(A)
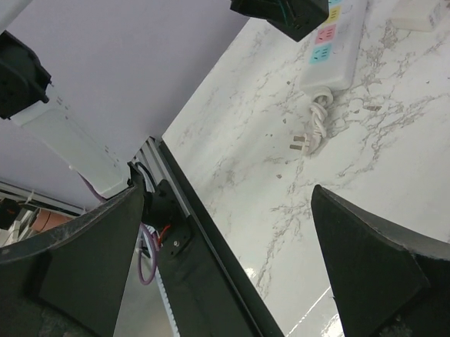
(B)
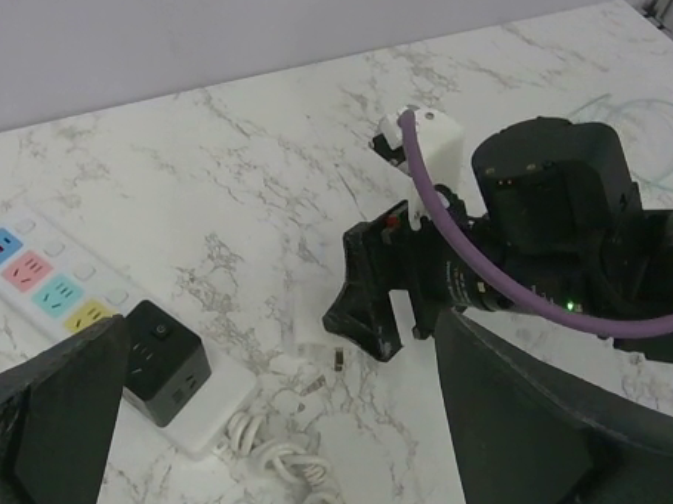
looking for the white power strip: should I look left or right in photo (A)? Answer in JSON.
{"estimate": "right"}
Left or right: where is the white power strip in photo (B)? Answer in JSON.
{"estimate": "left"}
